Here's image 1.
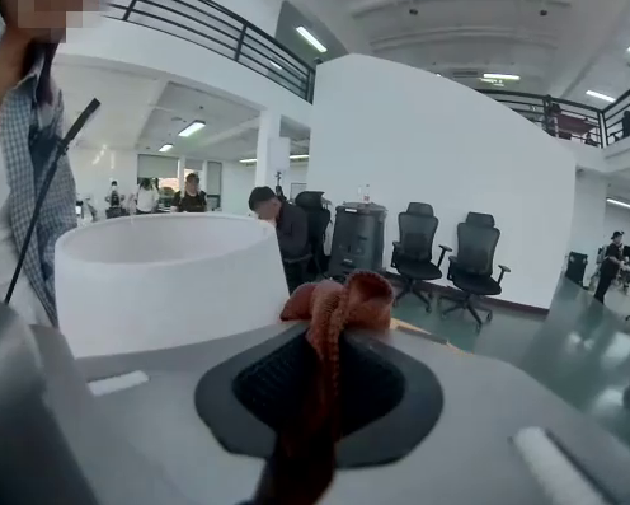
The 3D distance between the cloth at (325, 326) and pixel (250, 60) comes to 3.37 m.
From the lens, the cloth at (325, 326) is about 0.10 m away.
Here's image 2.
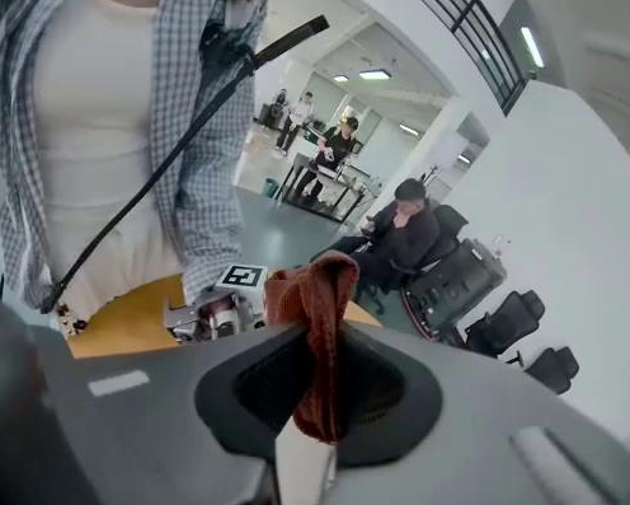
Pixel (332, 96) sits 3.82 m from the camera.
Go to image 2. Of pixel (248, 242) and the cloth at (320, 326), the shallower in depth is the cloth at (320, 326).
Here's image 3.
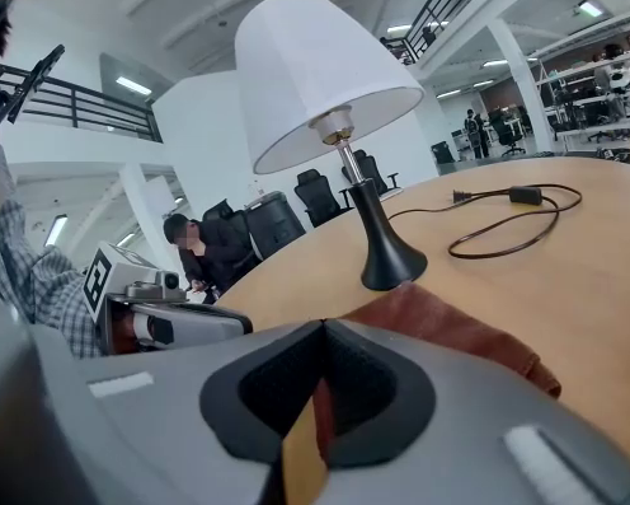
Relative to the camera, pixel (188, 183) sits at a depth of 2.56 m.
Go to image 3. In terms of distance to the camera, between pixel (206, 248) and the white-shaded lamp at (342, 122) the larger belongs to pixel (206, 248).
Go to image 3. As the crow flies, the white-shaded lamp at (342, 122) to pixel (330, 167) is 2.52 m.
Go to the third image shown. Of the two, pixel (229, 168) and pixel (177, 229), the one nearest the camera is pixel (177, 229).
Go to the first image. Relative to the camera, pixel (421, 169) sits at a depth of 2.00 m.
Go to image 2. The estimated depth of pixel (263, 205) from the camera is 2.10 m.
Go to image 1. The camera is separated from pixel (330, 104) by 2.50 m.
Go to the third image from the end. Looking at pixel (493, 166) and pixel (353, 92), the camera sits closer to pixel (493, 166).
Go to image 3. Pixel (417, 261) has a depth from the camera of 0.23 m.
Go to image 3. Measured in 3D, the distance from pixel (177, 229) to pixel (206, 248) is 0.23 m.
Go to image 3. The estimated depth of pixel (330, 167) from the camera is 2.48 m.
